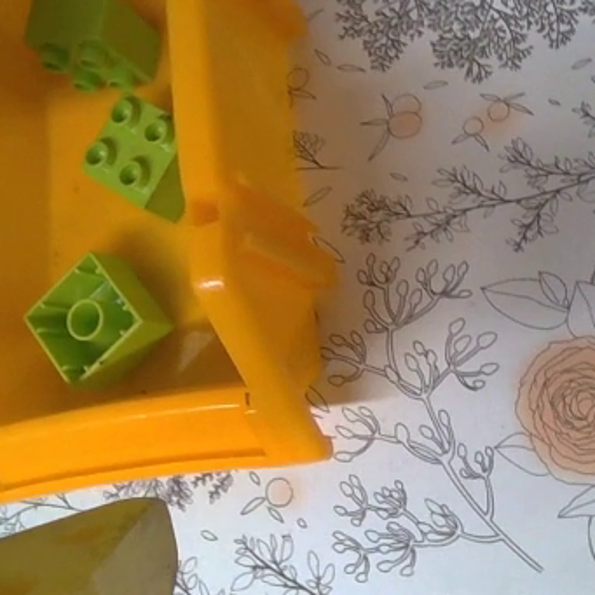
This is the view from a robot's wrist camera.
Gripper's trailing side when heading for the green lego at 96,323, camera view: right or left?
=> right
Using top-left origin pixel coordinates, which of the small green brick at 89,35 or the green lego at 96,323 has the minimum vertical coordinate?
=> the small green brick
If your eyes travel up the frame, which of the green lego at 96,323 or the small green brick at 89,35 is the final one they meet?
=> the small green brick
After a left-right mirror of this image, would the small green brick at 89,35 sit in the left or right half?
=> right
